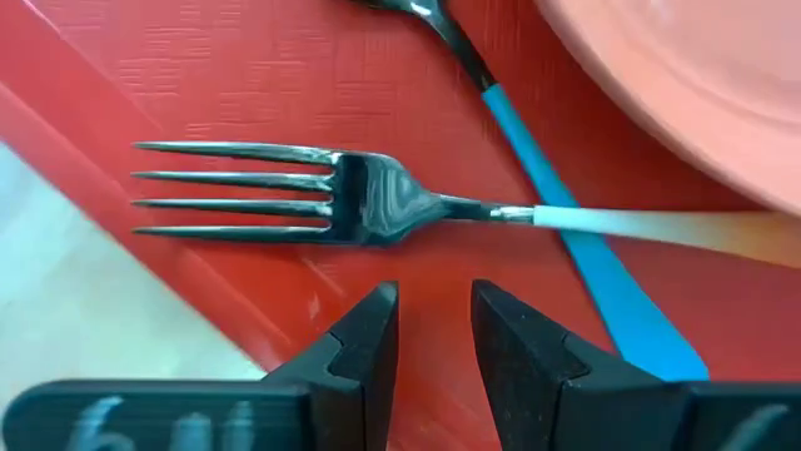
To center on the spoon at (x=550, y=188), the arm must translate right.
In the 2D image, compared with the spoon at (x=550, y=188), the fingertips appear lower.
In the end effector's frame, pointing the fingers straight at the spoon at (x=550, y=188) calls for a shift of 3.3 cm right and 2.6 cm up.
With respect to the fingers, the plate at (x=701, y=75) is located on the right.
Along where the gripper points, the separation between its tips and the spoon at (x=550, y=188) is 1.9 cm.
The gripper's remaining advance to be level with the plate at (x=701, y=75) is 2.6 cm.
